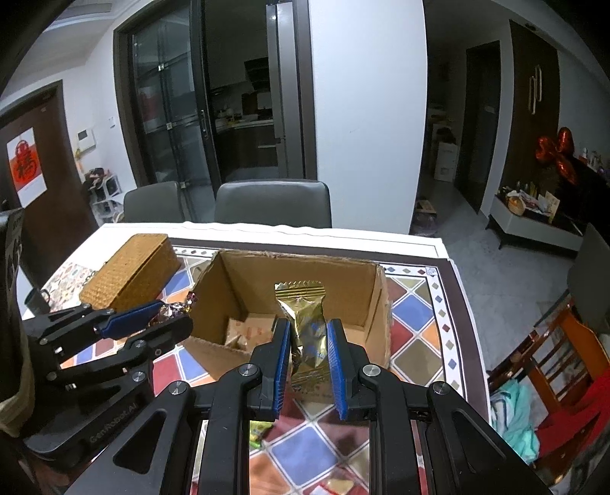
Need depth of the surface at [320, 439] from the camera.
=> Looks like 24.7 cm.
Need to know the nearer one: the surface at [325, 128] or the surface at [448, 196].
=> The surface at [325, 128] is closer.
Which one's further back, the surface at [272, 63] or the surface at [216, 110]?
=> The surface at [216, 110] is farther.
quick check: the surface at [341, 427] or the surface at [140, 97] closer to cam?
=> Going with the surface at [341, 427].
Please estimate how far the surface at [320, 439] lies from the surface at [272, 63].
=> 170.8 cm
